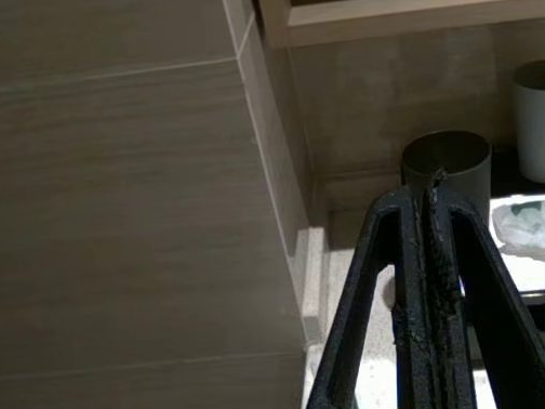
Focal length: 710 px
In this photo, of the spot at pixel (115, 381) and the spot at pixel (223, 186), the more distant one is the spot at pixel (115, 381).
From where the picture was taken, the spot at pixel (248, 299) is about 26 inches away.
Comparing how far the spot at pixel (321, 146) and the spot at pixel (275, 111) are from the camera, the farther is the spot at pixel (321, 146).
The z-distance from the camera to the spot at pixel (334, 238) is 32 inches.
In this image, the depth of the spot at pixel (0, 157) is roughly 23 inches.
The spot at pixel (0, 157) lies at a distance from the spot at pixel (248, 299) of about 9 inches.
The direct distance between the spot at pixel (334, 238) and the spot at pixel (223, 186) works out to 10 inches.
